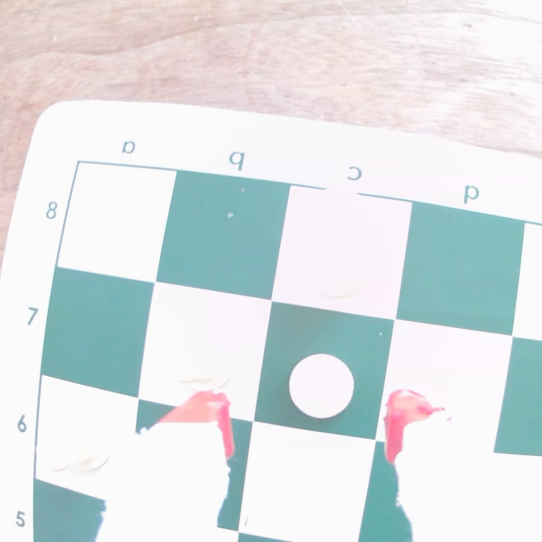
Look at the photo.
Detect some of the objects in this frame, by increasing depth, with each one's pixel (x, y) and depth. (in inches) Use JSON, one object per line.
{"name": "white chess piece", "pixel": [321, 386], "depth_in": 7.1}
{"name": "white chess piece", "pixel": [65, 457], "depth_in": 7.2}
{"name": "white chess piece", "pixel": [208, 373], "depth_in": 7.3}
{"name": "white chess piece", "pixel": [344, 219], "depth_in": 7.5}

